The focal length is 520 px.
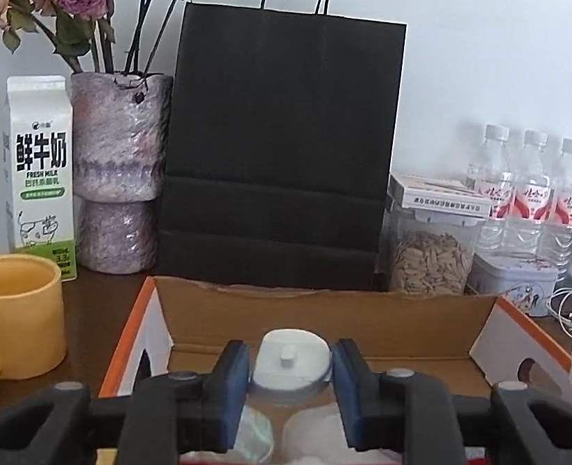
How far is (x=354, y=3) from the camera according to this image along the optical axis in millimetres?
630

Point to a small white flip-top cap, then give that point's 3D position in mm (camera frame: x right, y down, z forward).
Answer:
[290, 367], at (1, 34, 130)

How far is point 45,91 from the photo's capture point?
20.32 inches

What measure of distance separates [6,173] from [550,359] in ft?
1.881

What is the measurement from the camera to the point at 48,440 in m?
0.072

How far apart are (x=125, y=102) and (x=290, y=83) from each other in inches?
7.29

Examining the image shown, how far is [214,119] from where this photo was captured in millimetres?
567

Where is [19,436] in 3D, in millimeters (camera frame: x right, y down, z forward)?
(-49, 37, 80)

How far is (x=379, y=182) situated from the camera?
577 mm

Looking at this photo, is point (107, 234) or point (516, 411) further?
point (107, 234)

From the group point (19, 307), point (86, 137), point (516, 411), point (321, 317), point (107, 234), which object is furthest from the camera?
point (107, 234)

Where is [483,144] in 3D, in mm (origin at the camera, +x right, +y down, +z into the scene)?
(271, -121, 669)

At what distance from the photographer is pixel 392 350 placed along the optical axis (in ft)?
1.561

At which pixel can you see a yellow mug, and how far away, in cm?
[11, 325], 35.5 cm

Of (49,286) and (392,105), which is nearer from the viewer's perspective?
(49,286)

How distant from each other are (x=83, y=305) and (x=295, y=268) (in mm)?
245

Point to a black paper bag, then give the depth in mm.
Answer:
(285, 150), 575 mm

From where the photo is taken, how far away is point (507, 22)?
2.081 ft

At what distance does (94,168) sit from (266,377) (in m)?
0.494

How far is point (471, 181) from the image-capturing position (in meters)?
0.669
